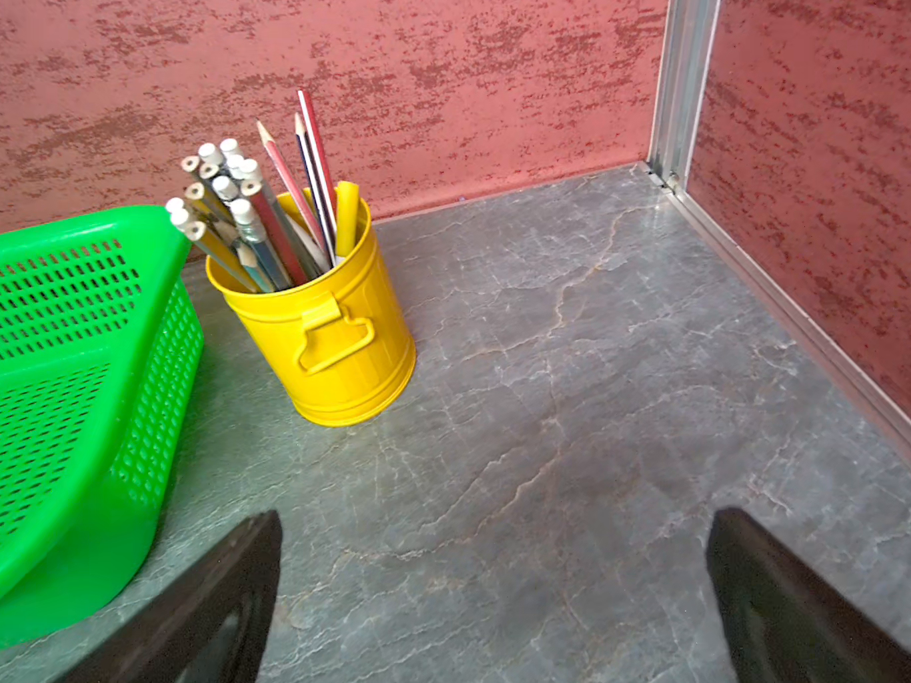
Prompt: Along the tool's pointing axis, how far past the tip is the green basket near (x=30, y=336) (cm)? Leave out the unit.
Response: 23.1

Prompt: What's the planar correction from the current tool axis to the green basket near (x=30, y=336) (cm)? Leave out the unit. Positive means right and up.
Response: -36.0, -10.4

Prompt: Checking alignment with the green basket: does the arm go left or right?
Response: left

